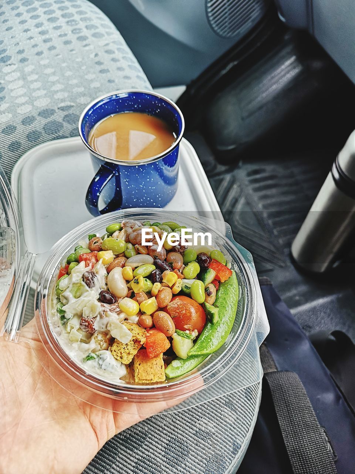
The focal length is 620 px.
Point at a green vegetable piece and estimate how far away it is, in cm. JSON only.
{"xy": [224, 320], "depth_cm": 41.6}
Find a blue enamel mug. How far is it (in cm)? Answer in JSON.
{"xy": [134, 173], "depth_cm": 43.5}
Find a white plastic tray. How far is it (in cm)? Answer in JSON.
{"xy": [68, 186], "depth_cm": 51.6}
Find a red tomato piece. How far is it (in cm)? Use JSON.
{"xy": [187, 314], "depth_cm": 41.4}
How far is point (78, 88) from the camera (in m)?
0.58
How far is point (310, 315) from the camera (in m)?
0.69
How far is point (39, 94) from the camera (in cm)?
57.8
